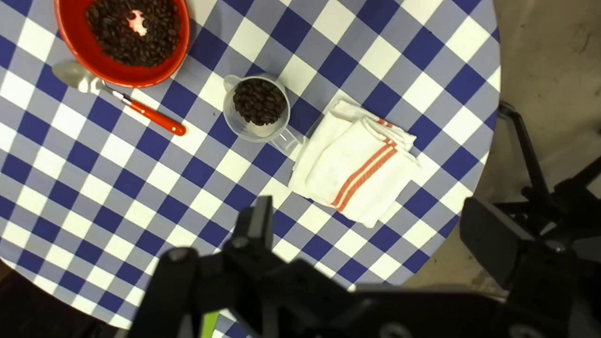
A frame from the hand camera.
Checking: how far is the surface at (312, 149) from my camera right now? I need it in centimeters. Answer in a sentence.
That's 51.2 cm.
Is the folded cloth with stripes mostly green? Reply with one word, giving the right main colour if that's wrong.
White
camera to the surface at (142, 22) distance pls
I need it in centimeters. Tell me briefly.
Close to 46.1 cm.
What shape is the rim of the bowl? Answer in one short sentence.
The rim of the bowl is round.
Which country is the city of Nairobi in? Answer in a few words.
It's in Kenya.
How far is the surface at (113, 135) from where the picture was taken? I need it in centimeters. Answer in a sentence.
The depth is 53.3 cm.
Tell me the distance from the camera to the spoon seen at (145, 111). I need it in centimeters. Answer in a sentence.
It's 50.6 cm away.
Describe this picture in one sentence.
A table with a blue and white checked cover holds a bowl and a clear cup of dark beans, a spoon and a folded striped cloth, with dark gripper parts at the bottom.
